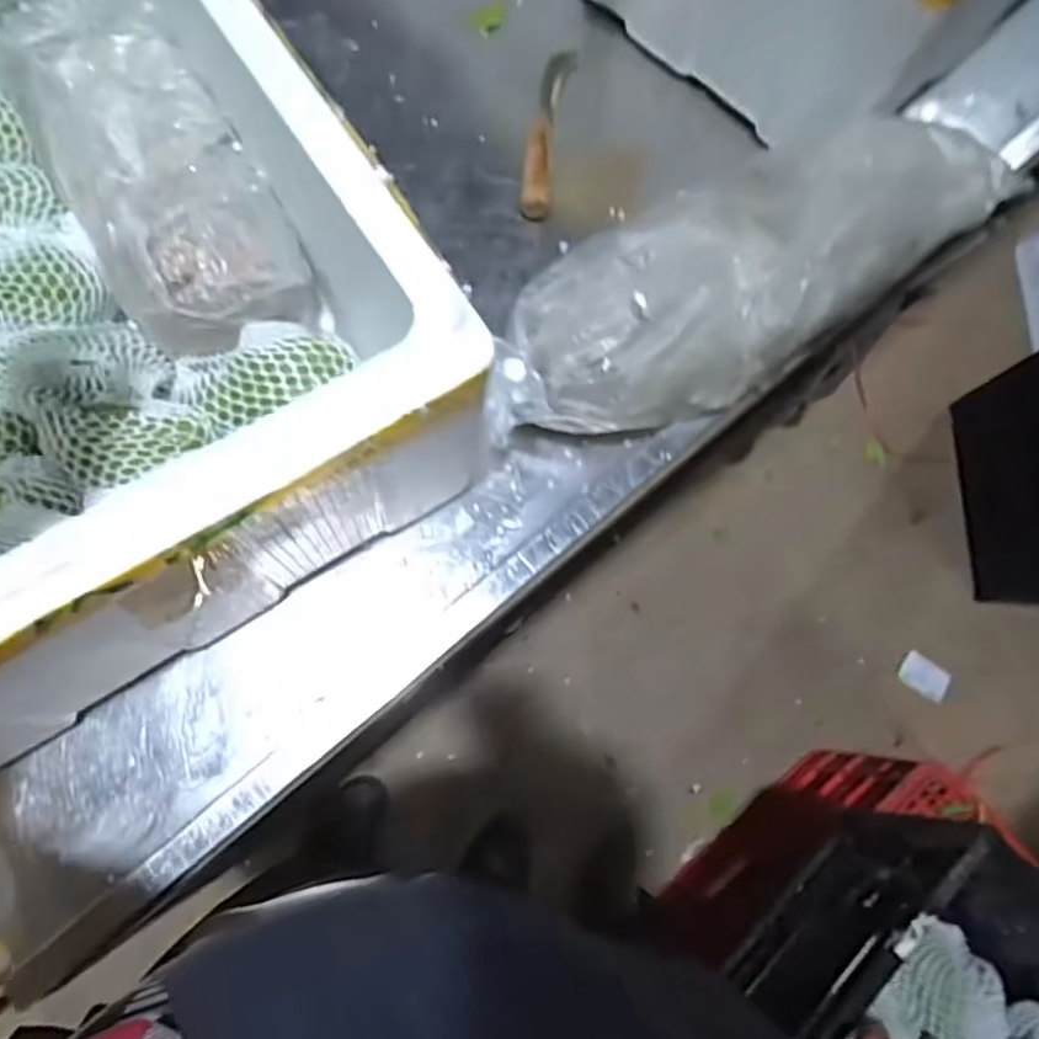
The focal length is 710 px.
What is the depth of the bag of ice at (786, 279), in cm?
47.6
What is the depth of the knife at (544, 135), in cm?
57.9
